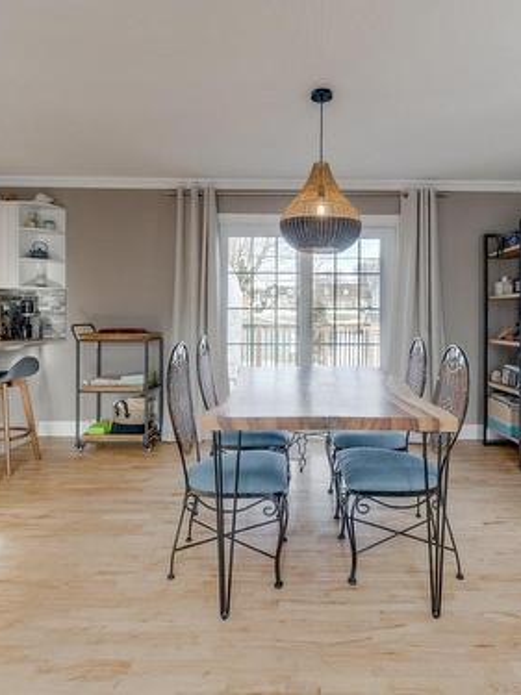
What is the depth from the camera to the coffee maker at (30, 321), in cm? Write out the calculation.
Edge pixels: (31, 296), (30, 340)
Real size across the line of sight ≈ 38.4 cm
Size in pixels = sqrt((31 - 30)^2 + (340 - 296)^2) = 44 px
Focal length ≈ 480 px
Distance = focal length * real size / size in pixels = 480 * 38.4 / 44 = 418.9 cm
